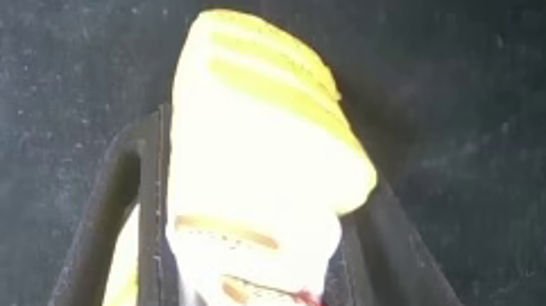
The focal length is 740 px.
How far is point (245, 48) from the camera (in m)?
0.102
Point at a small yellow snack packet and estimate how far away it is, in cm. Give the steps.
Pixel: (263, 132)
Edges: (168, 239), (335, 246)
Span in the image = √((335 - 168)² + (246 - 239)²) = 167 px
Actual span ≈ 2.1 cm
Distance = focal length · actual span / span in the image = 740 · 2.1 / 167 = 9.3 cm
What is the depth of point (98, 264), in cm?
9.4
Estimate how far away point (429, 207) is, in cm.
12.3
